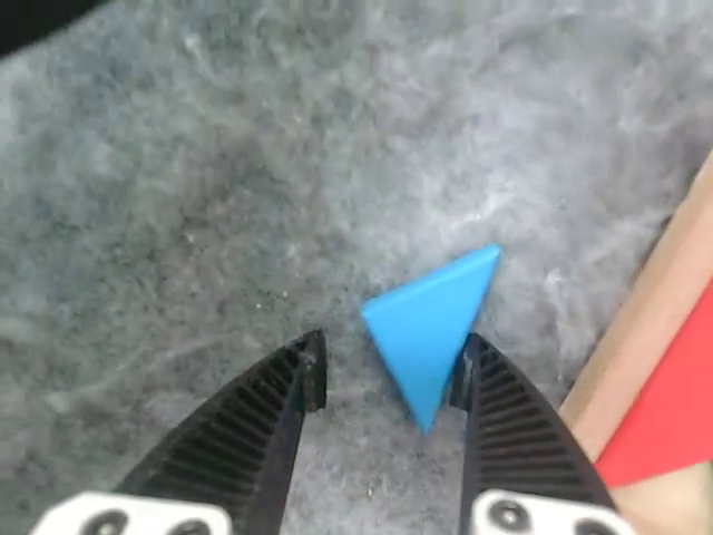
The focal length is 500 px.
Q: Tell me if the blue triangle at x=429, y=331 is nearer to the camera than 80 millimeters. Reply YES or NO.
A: NO
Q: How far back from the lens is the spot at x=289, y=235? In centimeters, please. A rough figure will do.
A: 12 centimeters
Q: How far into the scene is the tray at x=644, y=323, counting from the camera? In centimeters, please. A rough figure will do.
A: 12 centimeters
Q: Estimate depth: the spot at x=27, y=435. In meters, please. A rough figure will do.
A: 0.14 meters
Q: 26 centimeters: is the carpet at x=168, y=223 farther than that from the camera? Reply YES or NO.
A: NO
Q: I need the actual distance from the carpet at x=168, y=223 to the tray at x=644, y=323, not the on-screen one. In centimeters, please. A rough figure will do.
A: 12 centimeters
